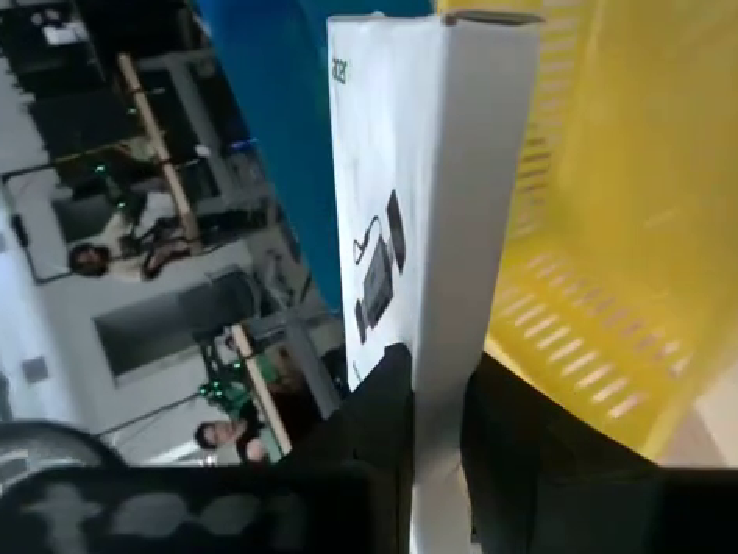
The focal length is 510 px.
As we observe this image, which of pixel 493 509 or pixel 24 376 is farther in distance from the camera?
pixel 24 376

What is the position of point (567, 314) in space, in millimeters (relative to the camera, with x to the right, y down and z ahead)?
(80, 15, 199)

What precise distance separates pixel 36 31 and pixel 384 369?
4.399 meters

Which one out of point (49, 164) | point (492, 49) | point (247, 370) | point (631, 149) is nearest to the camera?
point (492, 49)

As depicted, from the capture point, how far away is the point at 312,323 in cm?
348.2

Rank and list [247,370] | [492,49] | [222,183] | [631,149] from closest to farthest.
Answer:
[492,49] < [631,149] < [247,370] < [222,183]

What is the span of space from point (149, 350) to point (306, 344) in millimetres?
1768

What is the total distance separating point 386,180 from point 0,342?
15.266 ft

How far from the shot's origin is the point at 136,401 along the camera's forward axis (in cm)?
397.0

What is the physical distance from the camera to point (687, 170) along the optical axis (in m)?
0.159

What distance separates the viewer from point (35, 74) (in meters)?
3.481

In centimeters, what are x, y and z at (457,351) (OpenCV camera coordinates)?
(1.5, 1.3, 8.4)

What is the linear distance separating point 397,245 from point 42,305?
4528mm

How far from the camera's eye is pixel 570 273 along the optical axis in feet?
0.690

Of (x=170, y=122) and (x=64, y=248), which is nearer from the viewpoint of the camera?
(x=170, y=122)

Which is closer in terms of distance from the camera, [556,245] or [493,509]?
[493,509]

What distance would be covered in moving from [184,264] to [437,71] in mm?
4331

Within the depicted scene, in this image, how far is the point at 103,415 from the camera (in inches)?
153.99

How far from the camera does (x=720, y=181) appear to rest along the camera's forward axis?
5.92 inches

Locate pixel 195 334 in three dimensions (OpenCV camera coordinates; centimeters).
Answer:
(-138.6, 46.6, 412.4)

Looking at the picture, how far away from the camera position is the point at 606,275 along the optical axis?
20.1 cm

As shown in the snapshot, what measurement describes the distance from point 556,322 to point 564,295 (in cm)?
1.4

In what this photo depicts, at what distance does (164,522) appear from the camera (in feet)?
0.119
